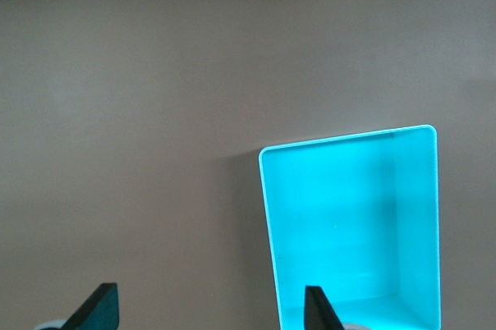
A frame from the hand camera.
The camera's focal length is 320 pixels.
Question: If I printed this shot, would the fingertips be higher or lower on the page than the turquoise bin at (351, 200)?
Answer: lower

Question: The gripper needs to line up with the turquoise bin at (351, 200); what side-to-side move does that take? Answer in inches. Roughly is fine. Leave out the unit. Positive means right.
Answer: 8

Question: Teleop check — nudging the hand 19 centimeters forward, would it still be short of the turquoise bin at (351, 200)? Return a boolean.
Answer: true

